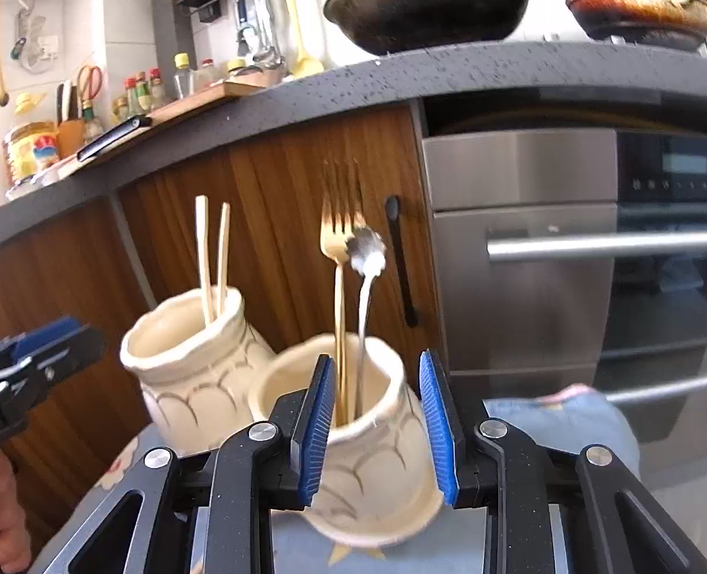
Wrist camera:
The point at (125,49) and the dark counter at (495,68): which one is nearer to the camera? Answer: The dark counter at (495,68) is nearer the lens.
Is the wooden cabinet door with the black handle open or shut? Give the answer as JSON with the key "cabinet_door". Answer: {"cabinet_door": "shut"}
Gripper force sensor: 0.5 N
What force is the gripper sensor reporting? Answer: The gripper sensor reports 0.5 N.
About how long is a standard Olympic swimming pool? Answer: 50 metres
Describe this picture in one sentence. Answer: A black gripper with blue pads reaches toward a cream ceramic pot in a kitchen, with a similar pot beside it and wooden cabinets behind.
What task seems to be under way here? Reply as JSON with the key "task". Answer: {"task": "sorting or moving utensils between two ceramic pots"}
